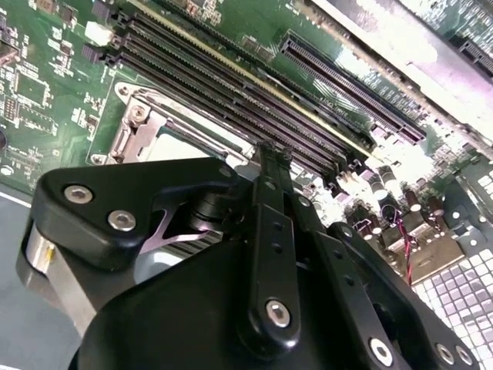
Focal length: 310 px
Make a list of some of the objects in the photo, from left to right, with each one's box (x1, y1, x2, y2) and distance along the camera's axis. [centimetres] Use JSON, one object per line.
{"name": "green computer motherboard", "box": [0, 0, 493, 193], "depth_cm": 17.5}
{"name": "black PCIe slot", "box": [111, 52, 330, 173], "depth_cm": 16.1}
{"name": "black PCIe slot", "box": [126, 39, 336, 163], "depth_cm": 15.1}
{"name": "black PCIe slot", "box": [128, 13, 347, 156], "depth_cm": 14.1}
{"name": "black PCIe slot", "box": [281, 35, 426, 145], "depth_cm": 13.6}
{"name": "cylindrical capacitor", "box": [313, 201, 324, 219], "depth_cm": 20.4}
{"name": "cylindrical capacitor", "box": [360, 225, 373, 240], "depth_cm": 20.6}
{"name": "cylindrical capacitor", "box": [368, 174, 388, 200], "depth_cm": 19.0}
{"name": "cylindrical capacitor", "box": [369, 214, 382, 235], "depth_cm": 20.1}
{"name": "cylindrical capacitor", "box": [379, 166, 400, 193], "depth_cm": 18.0}
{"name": "cylindrical capacitor", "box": [379, 196, 401, 225], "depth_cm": 19.0}
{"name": "red and black wire", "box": [396, 218, 413, 286], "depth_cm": 18.5}
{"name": "cylindrical capacitor", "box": [404, 190, 421, 212], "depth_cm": 19.2}
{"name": "cylindrical capacitor", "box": [428, 196, 444, 217], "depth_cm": 19.0}

